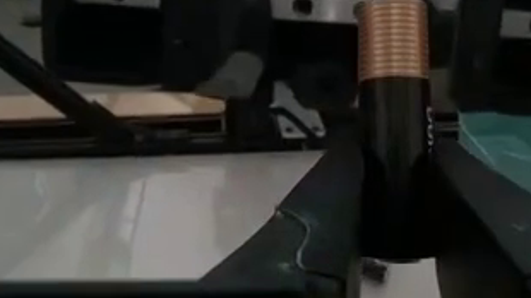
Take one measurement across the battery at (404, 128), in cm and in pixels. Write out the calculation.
Actual span ≈ 1.3 cm
Opposite edges: (360, 130), (432, 128)
Span in the image = √((432 - 360)² + (130 - 128)²) = 72 px
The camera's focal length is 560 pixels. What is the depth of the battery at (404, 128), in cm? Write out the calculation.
Depth = focal length × actual span / span in the image = 560 × 1.3 / 72 = 10.1 cm
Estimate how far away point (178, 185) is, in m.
0.545
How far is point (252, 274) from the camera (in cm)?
5.7
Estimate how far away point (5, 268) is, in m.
0.424
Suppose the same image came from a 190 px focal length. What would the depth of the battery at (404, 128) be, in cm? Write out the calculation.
Depth = focal length × actual span / span in the image = 190 × 1.3 / 72 = 3.4 cm
